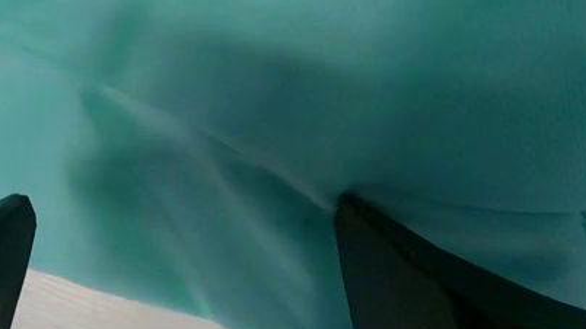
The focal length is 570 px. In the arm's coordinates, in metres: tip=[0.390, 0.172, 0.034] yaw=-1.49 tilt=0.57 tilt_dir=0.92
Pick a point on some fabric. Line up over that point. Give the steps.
Fabric: pixel (177, 13)
Where the gripper would land: (214, 175)
Gap right in the picture: about -0.010 m
Gap up in the picture: about 0.047 m
Picture right, in the arm's axes = (cos(yaw), sin(yaw)) = (cos(-1.49), sin(-1.49)) = (0.081, -0.997)
Picture up, in the arm's axes = (-sin(yaw), cos(yaw)) = (0.997, 0.081)
Move = gap right * picture right + gap up * picture up = -0.010 * (0.081, -0.997) + 0.047 * (0.997, 0.081) = (0.046, 0.014) m
Target = tip + move = (0.390, 0.172) + (0.046, 0.014) = (0.436, 0.186) m
Distance to move = sqrt(0.046^2 + 0.014^2) = 0.048 m
Lined up before moving (within 0.02 m)? 0.048 >= 0.02, so no
